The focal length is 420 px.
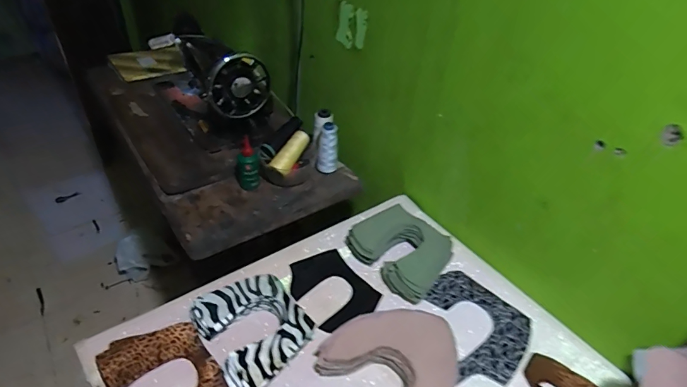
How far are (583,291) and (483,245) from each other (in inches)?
6.65

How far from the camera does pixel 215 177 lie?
2.885 feet

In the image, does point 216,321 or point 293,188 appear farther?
point 293,188

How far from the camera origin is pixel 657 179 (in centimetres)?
48.3

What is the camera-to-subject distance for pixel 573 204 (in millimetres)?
582

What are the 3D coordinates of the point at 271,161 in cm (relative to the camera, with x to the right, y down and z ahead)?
(-14.7, -6.5, 86.0)

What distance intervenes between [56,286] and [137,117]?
2.881 feet

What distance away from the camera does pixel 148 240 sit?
1.495m

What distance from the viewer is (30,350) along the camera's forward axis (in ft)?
4.264

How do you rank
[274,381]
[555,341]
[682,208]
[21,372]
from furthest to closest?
[21,372] > [555,341] > [274,381] > [682,208]

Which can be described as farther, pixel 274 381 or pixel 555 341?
pixel 555 341

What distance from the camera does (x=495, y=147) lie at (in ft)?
2.178

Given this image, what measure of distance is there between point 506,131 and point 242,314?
0.483m

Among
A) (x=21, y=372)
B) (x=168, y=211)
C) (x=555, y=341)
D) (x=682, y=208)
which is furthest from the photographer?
(x=21, y=372)

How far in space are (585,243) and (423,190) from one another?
303mm

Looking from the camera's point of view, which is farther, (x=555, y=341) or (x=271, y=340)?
(x=555, y=341)

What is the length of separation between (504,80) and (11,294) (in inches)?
67.35

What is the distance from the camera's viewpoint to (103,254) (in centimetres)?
169.3

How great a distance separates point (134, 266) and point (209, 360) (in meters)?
1.085

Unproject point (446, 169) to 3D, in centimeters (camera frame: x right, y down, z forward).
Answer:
(18.6, -4.4, 75.6)

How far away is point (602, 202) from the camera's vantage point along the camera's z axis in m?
0.547

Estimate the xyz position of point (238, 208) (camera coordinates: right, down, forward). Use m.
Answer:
(-0.207, 0.030, 0.825)

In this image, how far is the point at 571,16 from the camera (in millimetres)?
507
